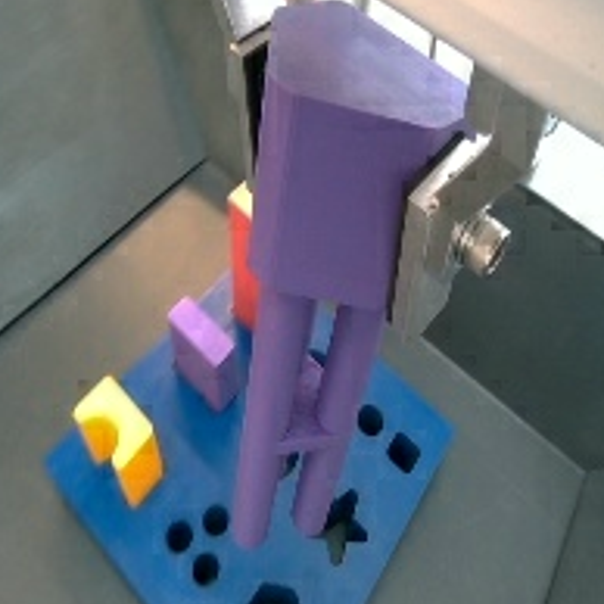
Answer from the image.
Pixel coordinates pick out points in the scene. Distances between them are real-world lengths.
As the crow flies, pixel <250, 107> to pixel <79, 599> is 33.5 centimetres.
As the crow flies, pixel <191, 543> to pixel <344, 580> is 11.6 centimetres.
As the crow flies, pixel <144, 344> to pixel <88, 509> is 15.2 centimetres.
